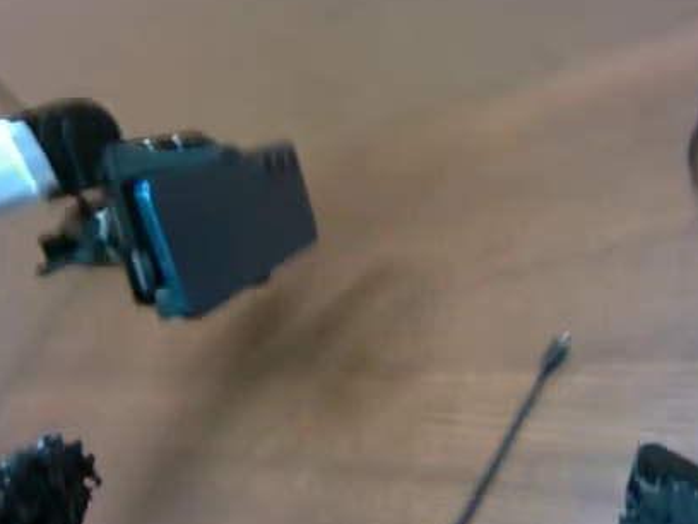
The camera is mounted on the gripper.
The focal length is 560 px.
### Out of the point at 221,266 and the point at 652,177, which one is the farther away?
The point at 652,177.

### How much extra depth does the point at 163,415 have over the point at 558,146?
Around 0.089 m.

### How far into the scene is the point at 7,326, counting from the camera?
Around 0.932 m.

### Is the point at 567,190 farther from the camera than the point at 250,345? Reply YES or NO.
NO.

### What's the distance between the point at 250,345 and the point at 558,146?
Around 0.372 m.

